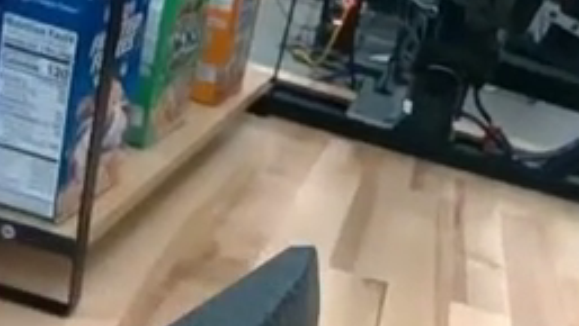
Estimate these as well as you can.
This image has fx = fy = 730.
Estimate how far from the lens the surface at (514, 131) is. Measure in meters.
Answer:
0.890
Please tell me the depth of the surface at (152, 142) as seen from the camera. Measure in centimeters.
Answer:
51.6
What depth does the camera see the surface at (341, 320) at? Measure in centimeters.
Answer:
44.7
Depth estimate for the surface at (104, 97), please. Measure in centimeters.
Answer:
35.8
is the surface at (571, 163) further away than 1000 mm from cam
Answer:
nope
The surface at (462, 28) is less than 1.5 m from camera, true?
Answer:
yep
